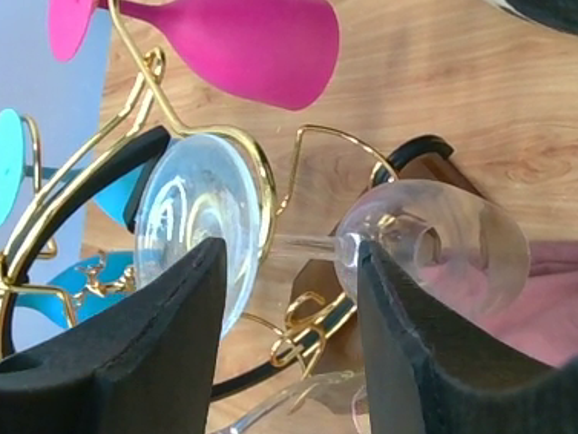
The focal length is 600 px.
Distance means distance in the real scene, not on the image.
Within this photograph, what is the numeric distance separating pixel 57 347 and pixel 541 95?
0.399 m

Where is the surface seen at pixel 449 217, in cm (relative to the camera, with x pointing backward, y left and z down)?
(-25.7, -7.0, 0.0)

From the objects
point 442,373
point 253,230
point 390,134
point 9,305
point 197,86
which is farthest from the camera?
point 197,86

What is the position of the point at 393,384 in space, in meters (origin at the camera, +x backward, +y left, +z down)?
(-0.089, -0.015, 0.024)

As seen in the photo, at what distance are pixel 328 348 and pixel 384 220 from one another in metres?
0.263

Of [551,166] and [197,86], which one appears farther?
[197,86]

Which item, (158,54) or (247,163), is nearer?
(247,163)

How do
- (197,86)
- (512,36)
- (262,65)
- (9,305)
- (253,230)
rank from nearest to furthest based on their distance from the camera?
1. (253,230)
2. (9,305)
3. (262,65)
4. (512,36)
5. (197,86)

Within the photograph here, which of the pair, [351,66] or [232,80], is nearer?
[232,80]

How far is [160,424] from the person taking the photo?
0.090m

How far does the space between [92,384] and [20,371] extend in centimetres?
1.3

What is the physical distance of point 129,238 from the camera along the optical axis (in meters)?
0.804

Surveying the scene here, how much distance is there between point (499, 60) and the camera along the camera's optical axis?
0.435m

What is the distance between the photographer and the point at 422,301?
102 mm

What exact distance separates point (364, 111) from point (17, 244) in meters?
0.326

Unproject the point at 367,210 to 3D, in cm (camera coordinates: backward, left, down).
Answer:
(-26.3, -3.5, -0.3)

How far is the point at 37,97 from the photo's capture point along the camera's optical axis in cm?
92.3

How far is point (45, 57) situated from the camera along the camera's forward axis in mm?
927

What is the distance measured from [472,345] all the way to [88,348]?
0.173 ft

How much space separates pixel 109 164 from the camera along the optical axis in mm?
284

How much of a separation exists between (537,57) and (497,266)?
21.6 cm

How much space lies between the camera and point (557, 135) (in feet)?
1.302

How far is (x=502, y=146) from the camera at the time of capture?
426mm
